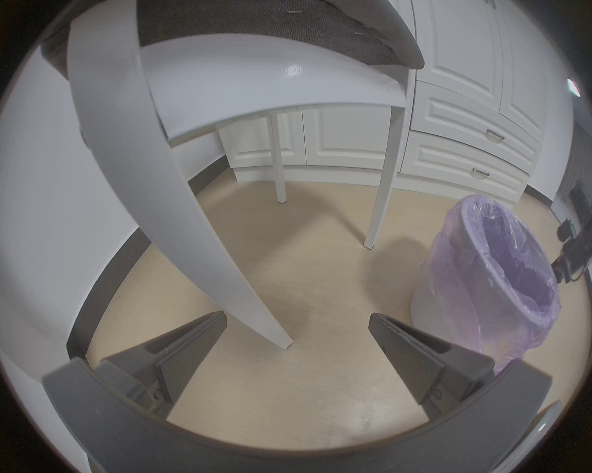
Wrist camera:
<question>What is the depth value of the surface at (250, 228)?</question>
<answer>Approximately 54.3 centimeters</answer>
<question>Is the surface at (181, 337) or the surface at (335, 125) the nearer one?</question>
<answer>The surface at (181, 337)</answer>
<question>Is the surface at (315, 139) more than 100 centimeters from where the picture was taken? Write 1 for yes and 0 for no.</question>
<answer>0</answer>
<question>Compute the norm of the vector from the surface at (335, 125) to the surface at (221, 282).</question>
<answer>Approximately 64.2 centimeters</answer>
<question>Can you tell if the surface at (204, 328) is more than 10 centimeters away from the camera? Write 1 for yes and 0 for no.</question>
<answer>0</answer>
<question>how far is it the surface at (285, 120) to the surface at (250, 228)</question>
<answer>Approximately 44.3 centimeters</answer>
<question>is the surface at (221, 282) more distant from the lens than the surface at (285, 120)
Write 1 for yes and 0 for no.</question>
<answer>0</answer>
<question>Now find how far the surface at (204, 328) is from the surface at (315, 139).</question>
<answer>Approximately 67.6 centimeters</answer>
